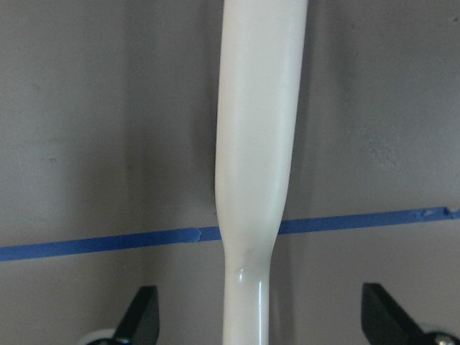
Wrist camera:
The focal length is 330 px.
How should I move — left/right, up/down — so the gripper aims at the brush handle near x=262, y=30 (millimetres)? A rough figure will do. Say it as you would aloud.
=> right by one millimetre, up by one hundred twenty-one millimetres
